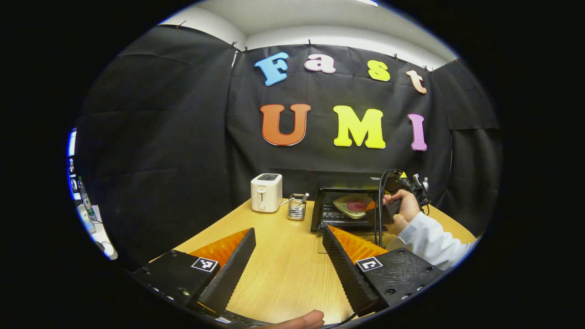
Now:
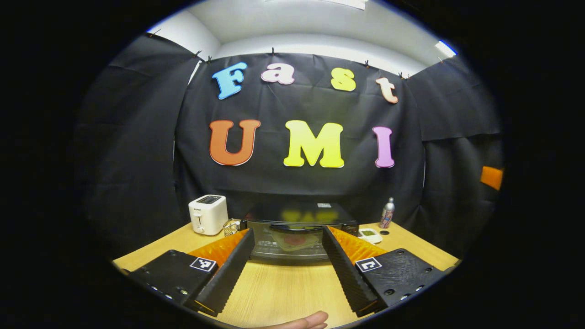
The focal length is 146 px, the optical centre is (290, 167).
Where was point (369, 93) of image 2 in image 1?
[402, 83]
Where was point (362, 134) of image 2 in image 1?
[399, 119]
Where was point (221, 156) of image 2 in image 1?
[274, 137]
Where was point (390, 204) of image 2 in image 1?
[425, 183]
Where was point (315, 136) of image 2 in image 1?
[360, 120]
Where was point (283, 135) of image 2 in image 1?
[331, 118]
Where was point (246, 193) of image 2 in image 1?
[299, 171]
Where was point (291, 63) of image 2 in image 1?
[330, 54]
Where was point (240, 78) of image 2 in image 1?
[284, 67]
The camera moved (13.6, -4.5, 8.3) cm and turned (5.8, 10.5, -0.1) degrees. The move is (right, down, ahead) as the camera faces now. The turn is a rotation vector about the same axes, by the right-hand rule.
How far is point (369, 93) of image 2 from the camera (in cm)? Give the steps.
Match in image 1: (402, 83)
Lens distortion: too large to triangulate
Estimated depth ≈ 75.3 cm
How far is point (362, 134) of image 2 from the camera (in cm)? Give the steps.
Match in image 1: (399, 119)
Lens distortion: too large to triangulate
Estimated depth ≈ 75.9 cm
